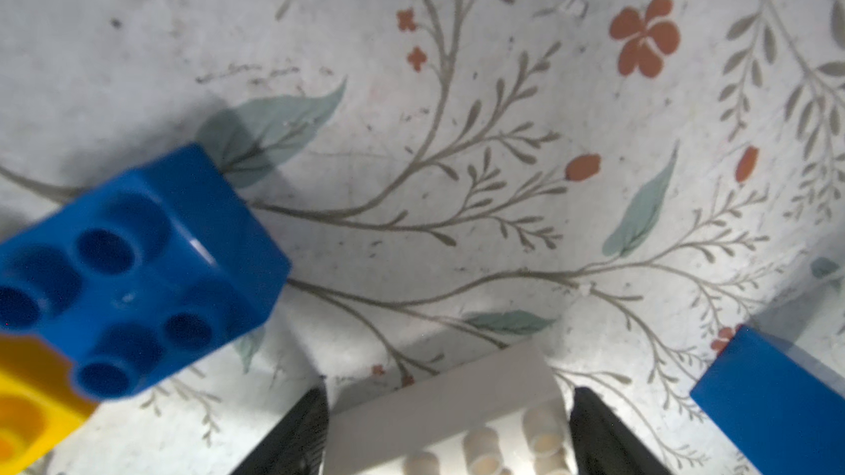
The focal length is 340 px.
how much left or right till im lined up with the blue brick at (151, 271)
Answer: Close to 48 millimetres left.
